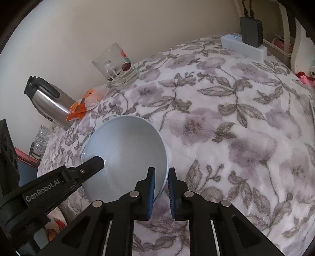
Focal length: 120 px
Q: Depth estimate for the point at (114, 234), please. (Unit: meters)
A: 0.043 m.
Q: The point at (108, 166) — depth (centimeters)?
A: Looks like 15.9 cm.
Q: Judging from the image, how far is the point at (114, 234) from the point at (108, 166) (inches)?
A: Looks like 5.0 in.
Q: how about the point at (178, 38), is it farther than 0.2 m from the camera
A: yes
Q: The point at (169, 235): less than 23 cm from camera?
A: yes
